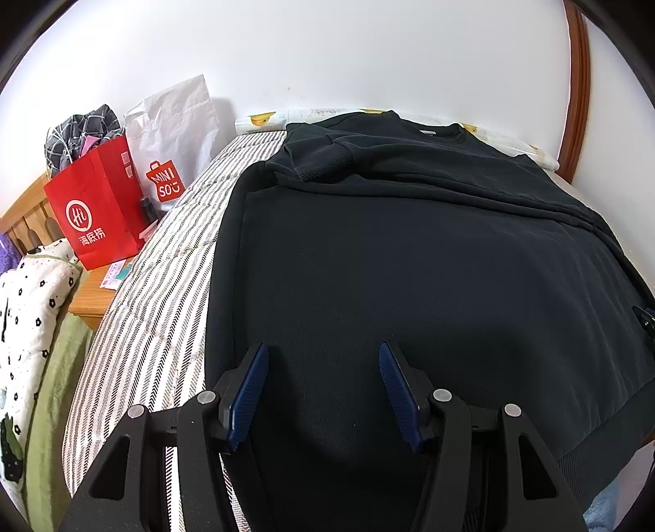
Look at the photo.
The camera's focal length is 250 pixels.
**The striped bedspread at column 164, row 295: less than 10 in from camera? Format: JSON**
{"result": true}

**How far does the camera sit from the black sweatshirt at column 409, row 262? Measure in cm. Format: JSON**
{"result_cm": 15.9}

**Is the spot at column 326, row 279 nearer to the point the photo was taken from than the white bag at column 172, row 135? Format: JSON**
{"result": true}

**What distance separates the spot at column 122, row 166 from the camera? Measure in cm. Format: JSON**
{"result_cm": 36.9}

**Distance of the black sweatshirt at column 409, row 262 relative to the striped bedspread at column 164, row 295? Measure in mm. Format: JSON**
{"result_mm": 169}

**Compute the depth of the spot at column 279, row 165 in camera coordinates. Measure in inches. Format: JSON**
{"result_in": 9.1}

